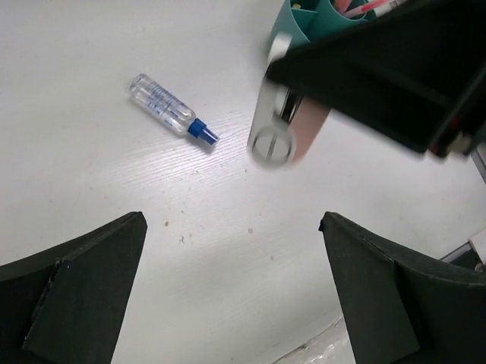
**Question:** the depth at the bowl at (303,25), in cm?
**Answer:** Approx. 41.7 centimeters

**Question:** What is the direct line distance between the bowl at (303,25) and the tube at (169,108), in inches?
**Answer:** Approx. 8.8 inches

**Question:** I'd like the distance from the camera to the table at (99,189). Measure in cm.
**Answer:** Approx. 35.4 centimeters

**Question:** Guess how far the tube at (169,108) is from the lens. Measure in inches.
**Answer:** Approx. 15.0 inches

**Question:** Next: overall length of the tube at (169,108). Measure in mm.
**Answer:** Approx. 129 millimeters

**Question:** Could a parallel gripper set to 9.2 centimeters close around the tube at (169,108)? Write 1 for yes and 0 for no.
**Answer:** 1

